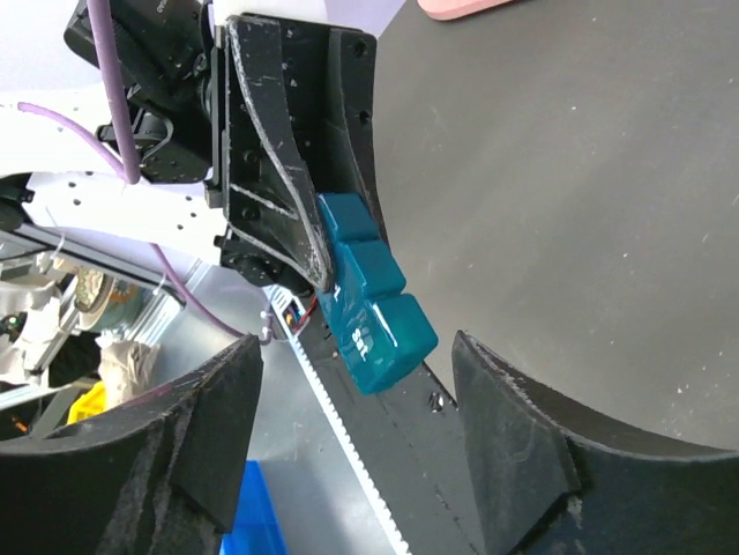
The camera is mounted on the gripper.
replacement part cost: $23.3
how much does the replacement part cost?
the replacement part costs $23.3.
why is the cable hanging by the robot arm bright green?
it isn't green, the cable by the arm is purple.
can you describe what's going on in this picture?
a black robot gripper is holding a shiny teal object with several raised sections, near a dark grey surface. the dark jaws of another gripper, the one with the camera, show at the bottom of the view. there's a cluttered area off to the left with various items on the floor and shelves.
quick q: the pill box near [373, 303] under 10 cm from the cam?
no
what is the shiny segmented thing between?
it's between the fingers of the black gripper near the top of the view.
